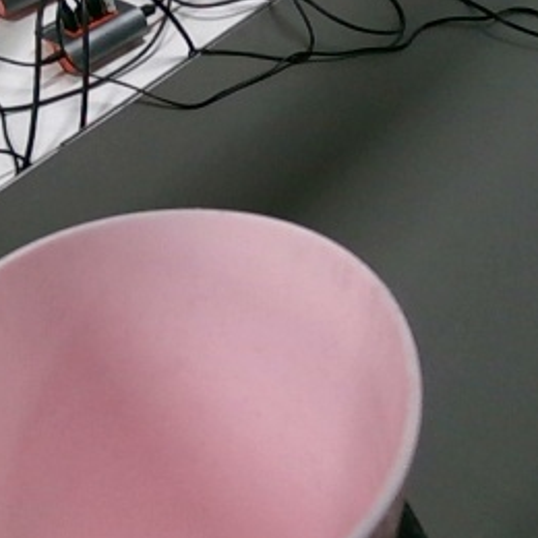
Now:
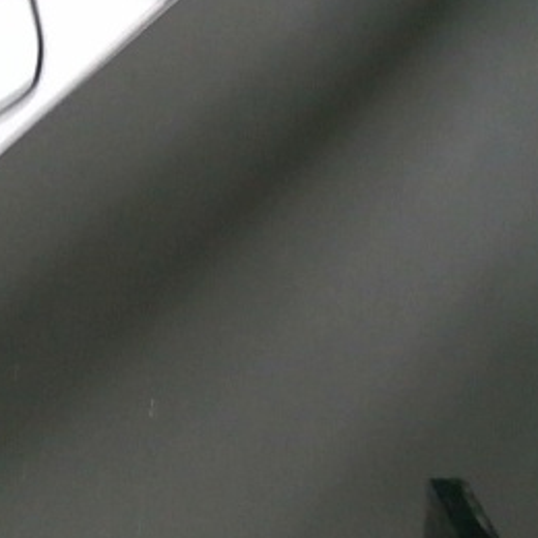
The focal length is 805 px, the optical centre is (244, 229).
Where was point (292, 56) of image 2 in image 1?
hidden
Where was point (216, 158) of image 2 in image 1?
out of view
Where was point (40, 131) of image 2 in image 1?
out of view
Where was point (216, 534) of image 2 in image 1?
out of view
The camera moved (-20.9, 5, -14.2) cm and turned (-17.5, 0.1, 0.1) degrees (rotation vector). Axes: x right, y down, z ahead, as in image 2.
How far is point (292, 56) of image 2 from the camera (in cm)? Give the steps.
Same point in image 1: hidden, so can't triangulate
Depth by eye ≈ 74.0 cm
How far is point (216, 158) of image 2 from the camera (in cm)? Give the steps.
Same point in image 1: out of view, so can't triangulate
Depth by eye ≈ 70.2 cm
